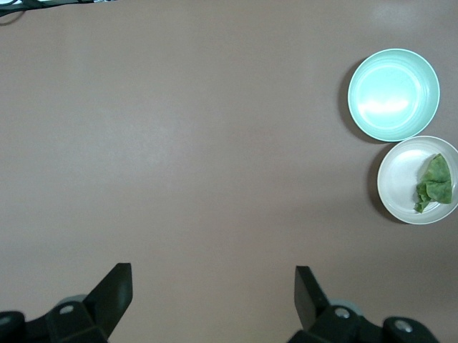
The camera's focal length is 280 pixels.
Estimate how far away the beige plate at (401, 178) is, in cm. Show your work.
True size ≈ 19.7 cm
Edges: (417, 136), (417, 224)
Size in pixels = 224 − 136 = 88 px
Depth = focal length × true size ÷ size in pixels = 280 × 19.7 ÷ 88 = 62.7 cm
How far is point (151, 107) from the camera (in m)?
0.626
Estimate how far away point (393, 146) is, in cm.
62.8
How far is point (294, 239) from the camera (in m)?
0.644
